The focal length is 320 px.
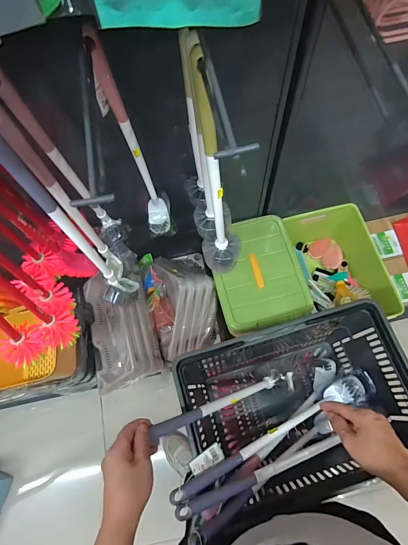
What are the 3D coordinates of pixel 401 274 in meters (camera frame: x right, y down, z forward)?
(0.778, 0.007, 1.260)

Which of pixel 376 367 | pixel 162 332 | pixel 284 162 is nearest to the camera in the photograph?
pixel 376 367

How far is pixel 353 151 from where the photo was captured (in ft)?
4.517

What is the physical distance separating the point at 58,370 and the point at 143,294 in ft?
1.200

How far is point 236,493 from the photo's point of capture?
58.9 centimetres

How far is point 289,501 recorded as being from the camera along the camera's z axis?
0.617 metres

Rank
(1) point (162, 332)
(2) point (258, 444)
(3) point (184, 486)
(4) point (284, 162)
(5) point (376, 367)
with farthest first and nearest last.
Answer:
(4) point (284, 162)
(1) point (162, 332)
(5) point (376, 367)
(2) point (258, 444)
(3) point (184, 486)

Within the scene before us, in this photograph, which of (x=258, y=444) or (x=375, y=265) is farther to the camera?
(x=375, y=265)

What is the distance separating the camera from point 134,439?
0.495 metres

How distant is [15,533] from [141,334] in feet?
3.712

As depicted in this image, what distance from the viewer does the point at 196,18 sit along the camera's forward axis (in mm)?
266

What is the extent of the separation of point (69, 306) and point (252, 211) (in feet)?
2.053

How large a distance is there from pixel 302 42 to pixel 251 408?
85.6 centimetres

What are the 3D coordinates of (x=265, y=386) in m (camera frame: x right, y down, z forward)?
(0.154, 0.286, 0.800)

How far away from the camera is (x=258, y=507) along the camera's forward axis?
24.33 inches

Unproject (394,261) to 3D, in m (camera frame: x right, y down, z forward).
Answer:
(0.768, -0.044, 1.290)

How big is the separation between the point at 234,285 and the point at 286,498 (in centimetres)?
56.1

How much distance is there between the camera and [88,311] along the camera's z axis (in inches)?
46.97

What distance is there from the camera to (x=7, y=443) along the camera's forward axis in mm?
1369

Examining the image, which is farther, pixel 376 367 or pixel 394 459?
pixel 376 367

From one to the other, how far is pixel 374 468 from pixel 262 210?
0.778 m

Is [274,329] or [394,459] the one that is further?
[274,329]

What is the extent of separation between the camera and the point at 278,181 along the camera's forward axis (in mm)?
1382
